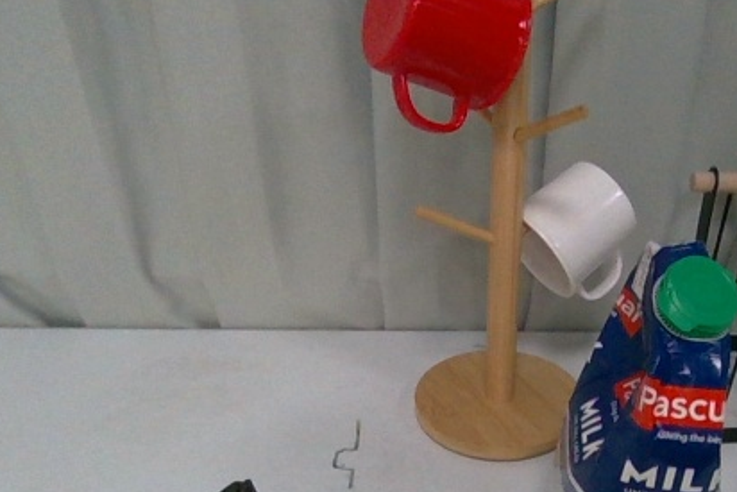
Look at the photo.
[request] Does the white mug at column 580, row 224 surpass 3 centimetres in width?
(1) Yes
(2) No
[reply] (1) Yes
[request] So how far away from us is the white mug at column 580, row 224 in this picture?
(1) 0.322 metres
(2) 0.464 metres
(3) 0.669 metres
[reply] (2) 0.464 metres
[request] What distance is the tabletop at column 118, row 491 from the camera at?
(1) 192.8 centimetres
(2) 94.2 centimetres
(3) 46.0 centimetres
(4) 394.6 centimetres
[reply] (3) 46.0 centimetres
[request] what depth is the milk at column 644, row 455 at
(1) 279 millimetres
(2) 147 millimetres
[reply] (1) 279 millimetres
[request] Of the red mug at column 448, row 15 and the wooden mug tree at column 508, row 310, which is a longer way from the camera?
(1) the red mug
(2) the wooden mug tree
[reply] (2) the wooden mug tree
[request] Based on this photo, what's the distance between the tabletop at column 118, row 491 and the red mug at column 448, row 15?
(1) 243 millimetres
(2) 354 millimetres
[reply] (2) 354 millimetres
